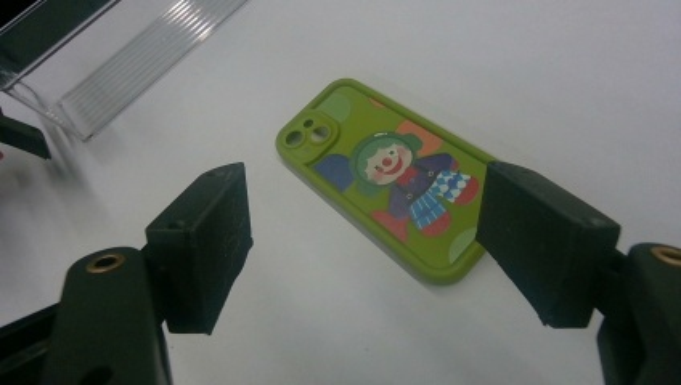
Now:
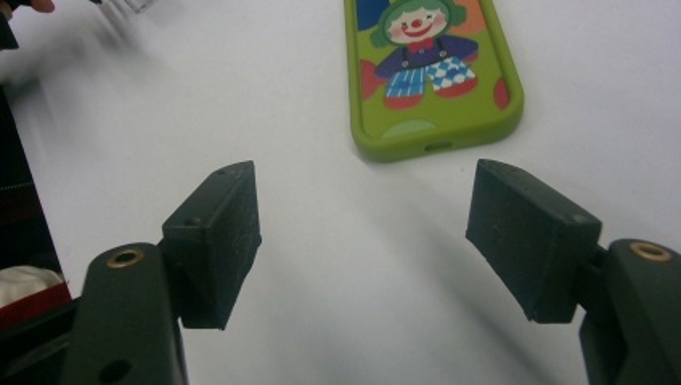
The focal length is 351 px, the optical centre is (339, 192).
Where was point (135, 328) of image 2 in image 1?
on the gripper
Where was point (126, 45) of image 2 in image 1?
[71, 176]
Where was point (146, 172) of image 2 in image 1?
hidden
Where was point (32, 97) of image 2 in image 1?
out of view
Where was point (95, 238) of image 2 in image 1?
out of view
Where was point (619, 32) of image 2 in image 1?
hidden
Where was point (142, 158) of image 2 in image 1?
hidden
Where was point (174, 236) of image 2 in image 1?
on the gripper
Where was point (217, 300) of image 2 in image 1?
on the gripper
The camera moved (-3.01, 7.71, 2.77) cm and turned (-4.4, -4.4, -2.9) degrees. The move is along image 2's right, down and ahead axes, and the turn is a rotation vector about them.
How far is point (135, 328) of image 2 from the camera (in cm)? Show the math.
In image 1: it moves with the camera, so can't triangulate
Depth by eye ≈ 5.3 cm
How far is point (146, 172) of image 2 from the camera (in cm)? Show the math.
In image 1: hidden, so can't triangulate
Depth by eye ≈ 21.9 cm
